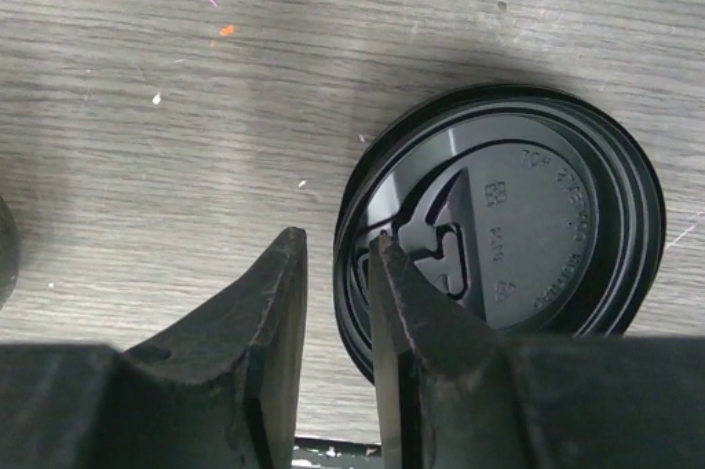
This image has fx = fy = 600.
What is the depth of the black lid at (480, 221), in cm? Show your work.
Real size: about 8.8 cm
Edges: (335, 249), (660, 188)
Size in pixels = sqrt((660 - 335)^2 + (249 - 188)^2) = 331 px
Distance = focal length * real size / size in pixels = 600 * 8.8 / 331 = 16.0 cm
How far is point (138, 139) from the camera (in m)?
0.179
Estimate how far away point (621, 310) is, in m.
0.170
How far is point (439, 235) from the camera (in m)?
0.163
